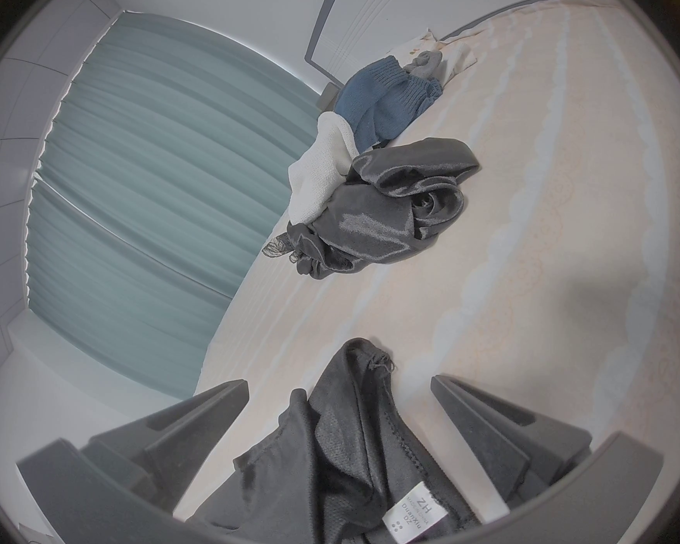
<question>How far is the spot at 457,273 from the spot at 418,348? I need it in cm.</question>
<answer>4.9 cm</answer>
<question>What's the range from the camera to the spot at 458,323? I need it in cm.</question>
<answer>9.4 cm</answer>
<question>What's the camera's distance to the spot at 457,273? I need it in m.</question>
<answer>0.109 m</answer>
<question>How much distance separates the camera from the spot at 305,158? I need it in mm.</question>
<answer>246 mm</answer>
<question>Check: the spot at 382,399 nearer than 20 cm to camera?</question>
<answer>yes</answer>
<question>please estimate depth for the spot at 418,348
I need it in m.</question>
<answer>0.105 m</answer>
